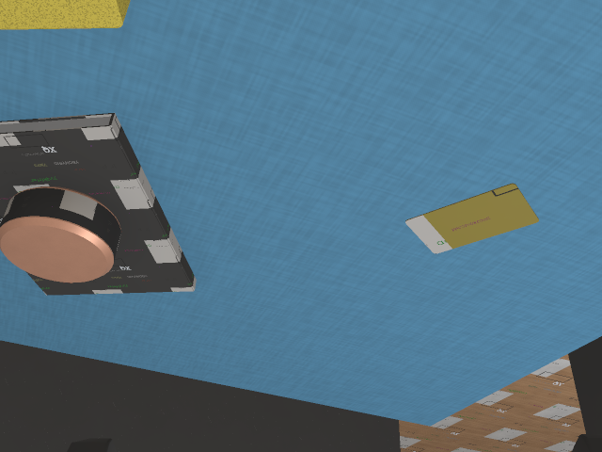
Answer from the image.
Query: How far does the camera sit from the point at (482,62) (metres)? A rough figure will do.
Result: 0.37m.
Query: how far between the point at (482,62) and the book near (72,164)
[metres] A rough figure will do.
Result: 0.27m.
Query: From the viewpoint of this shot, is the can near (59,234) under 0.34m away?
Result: No.
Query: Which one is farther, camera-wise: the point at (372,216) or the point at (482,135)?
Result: The point at (372,216).
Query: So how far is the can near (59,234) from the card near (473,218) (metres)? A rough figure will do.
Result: 0.30m.
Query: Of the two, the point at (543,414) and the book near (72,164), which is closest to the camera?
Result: The book near (72,164).
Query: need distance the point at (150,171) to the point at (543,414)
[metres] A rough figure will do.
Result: 2.50m.
